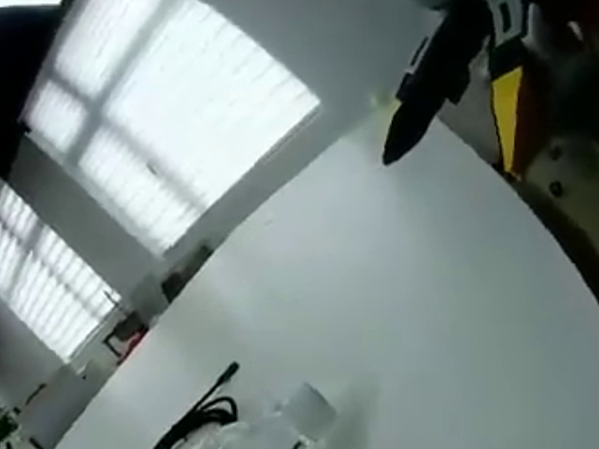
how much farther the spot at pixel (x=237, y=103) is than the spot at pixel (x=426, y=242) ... 1.92 m
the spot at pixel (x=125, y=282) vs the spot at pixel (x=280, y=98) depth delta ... 0.96 m
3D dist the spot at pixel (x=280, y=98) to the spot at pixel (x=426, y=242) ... 2.00 m
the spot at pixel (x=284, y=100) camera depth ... 2.17 m
